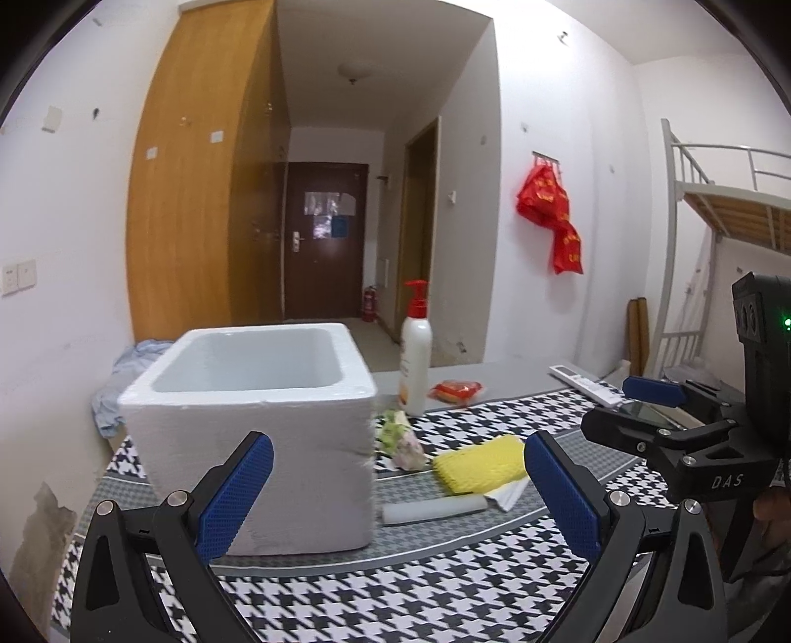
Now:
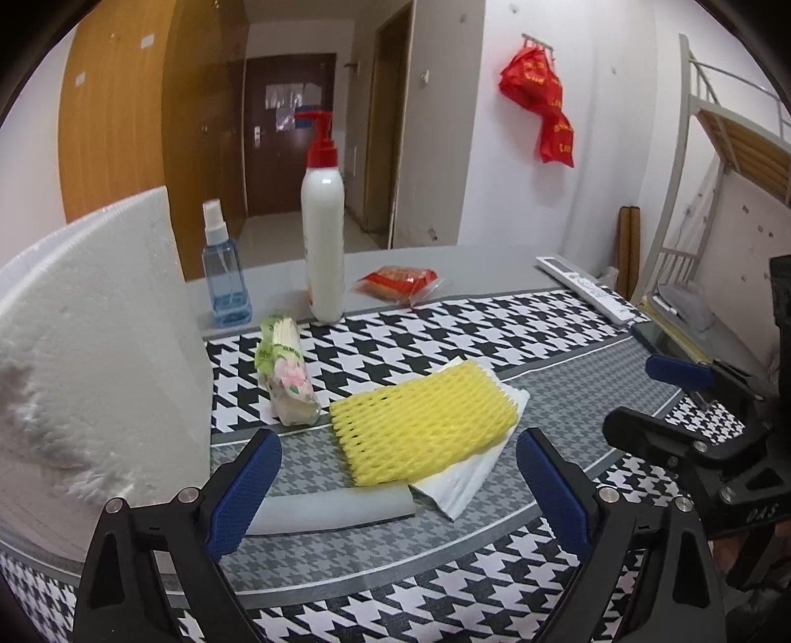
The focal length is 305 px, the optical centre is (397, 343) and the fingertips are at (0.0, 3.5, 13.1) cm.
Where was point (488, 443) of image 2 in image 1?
[522, 473]
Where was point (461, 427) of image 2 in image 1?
[506, 465]
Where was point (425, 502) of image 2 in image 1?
[491, 503]
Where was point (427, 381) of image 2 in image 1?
[485, 446]
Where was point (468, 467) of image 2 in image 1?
[512, 486]
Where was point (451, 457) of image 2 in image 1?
[503, 479]
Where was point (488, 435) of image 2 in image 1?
[521, 468]
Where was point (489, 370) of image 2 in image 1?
[519, 441]
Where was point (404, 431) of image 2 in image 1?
[477, 468]
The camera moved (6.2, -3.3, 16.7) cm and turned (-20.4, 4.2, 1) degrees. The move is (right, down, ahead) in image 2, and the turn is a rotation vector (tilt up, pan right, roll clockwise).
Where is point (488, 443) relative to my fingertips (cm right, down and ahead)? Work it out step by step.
Same point in image 1: (522, 473)
Lens distortion: too large to triangulate
Depth by eye: about 18.7 cm
Right of the camera: about 6.0 cm
Down from the camera: about 6.6 cm
From the fingertips = (right, down, depth) - fingertips = (6.0, 6.6, 18.7) - (0.0, 3.5, 13.1) = (6.0, 3.1, 5.6) cm
Would the fingertips close on that exact spot? no
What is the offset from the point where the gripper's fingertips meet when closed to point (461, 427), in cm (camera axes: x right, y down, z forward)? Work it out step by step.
Same point in image 1: (506, 465)
Lens distortion: too large to triangulate
Depth by eye: about 18.0 cm
Right of the camera: about 3.9 cm
Down from the camera: about 5.2 cm
From the fingertips = (right, down, depth) - fingertips = (3.9, 5.2, 18.0) - (0.0, 3.5, 13.1) = (3.9, 1.7, 4.9) cm
Would the fingertips close on that exact spot? no
